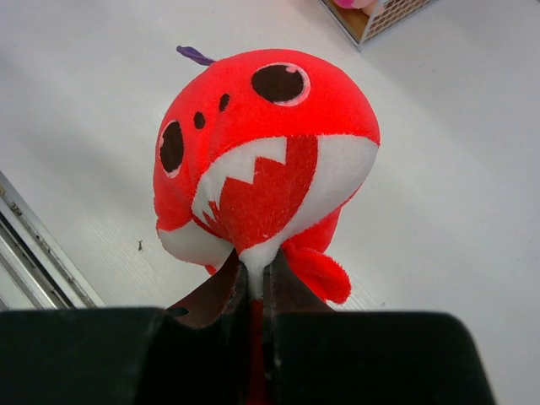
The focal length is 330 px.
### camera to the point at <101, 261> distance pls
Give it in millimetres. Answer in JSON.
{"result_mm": 387}

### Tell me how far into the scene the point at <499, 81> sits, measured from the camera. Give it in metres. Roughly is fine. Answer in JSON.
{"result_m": 0.44}

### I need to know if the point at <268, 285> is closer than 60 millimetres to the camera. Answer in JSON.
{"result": false}

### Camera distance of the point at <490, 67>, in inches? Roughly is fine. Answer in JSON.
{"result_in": 18}

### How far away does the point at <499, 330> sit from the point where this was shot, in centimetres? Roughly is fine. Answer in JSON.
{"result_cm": 39}

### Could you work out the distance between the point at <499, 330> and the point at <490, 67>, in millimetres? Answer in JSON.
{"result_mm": 340}

